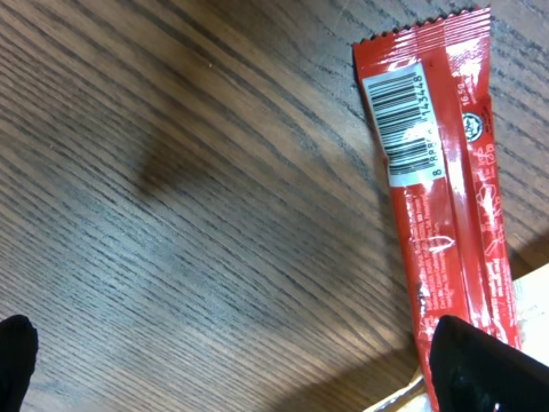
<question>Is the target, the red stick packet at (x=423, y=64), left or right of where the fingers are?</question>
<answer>Right</answer>
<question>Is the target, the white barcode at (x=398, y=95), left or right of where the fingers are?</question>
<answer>Right</answer>
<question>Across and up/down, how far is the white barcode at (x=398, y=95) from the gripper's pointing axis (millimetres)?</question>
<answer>49 millimetres to the right / 55 millimetres up</answer>
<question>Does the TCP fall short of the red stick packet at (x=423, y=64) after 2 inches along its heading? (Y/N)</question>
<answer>N</answer>
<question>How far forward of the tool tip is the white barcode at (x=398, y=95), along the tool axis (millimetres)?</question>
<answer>36 millimetres</answer>
